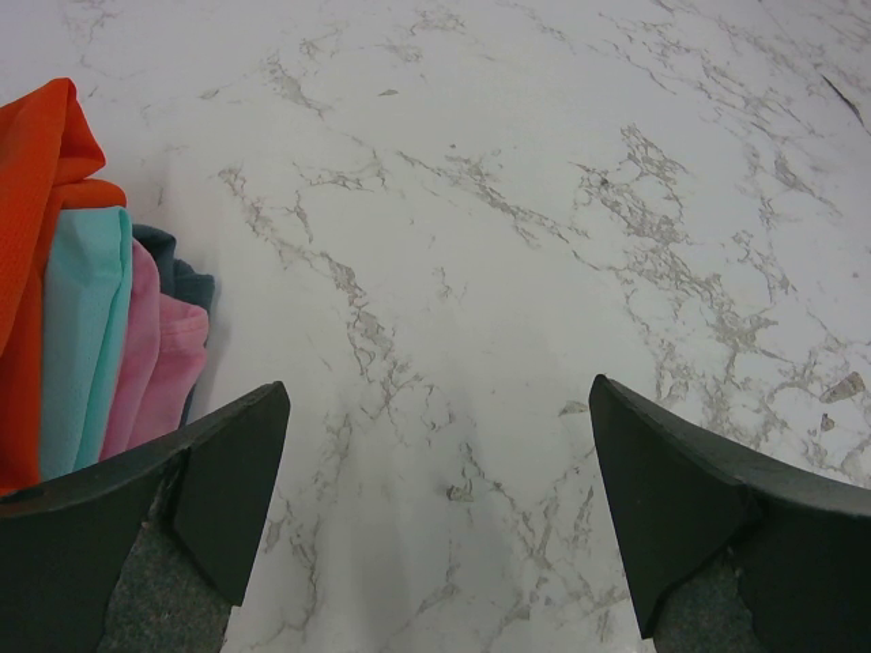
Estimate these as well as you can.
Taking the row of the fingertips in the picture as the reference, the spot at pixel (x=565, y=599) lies below it.
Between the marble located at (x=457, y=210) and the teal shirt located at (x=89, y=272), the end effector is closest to the teal shirt.
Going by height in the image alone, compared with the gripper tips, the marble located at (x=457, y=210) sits higher.
